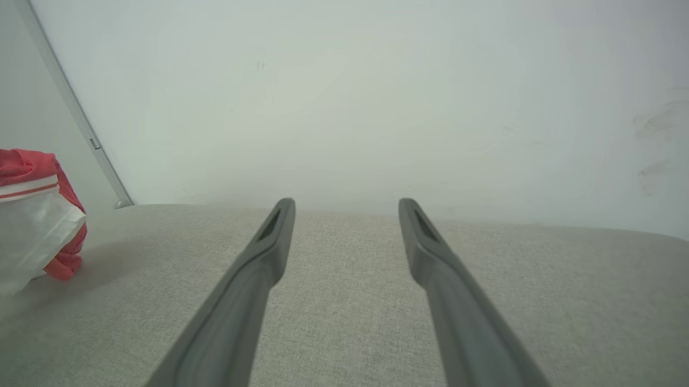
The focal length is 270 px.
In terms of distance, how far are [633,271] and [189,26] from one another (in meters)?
0.860

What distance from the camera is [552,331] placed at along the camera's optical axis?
9.05 inches

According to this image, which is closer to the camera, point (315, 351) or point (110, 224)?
point (315, 351)

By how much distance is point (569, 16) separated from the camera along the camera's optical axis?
39.0 cm

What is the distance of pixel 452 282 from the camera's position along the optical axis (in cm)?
7.1

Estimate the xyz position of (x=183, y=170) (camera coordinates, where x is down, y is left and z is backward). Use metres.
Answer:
(-0.060, 0.473, -0.770)

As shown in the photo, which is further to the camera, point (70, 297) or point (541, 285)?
point (70, 297)

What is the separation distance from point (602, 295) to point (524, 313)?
0.094 meters

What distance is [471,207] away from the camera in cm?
57.8

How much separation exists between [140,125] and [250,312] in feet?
2.955

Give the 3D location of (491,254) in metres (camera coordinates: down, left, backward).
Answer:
(0.081, -0.188, -0.329)

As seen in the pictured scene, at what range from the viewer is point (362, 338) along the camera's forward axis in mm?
243

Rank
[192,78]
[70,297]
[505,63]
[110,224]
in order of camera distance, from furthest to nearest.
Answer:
1. [192,78]
2. [110,224]
3. [505,63]
4. [70,297]

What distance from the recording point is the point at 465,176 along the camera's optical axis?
21.58 inches

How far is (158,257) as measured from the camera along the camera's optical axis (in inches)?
15.11

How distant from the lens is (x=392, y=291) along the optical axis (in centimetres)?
28.7

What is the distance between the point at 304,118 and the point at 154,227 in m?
0.368

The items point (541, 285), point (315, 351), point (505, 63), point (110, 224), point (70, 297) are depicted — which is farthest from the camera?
point (110, 224)

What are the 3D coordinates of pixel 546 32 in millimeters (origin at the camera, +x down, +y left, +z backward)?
(-256, -329, -407)

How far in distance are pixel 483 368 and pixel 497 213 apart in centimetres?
59.9

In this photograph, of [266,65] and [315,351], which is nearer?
[315,351]

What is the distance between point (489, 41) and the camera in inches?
17.12

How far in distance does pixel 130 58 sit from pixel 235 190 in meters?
0.421
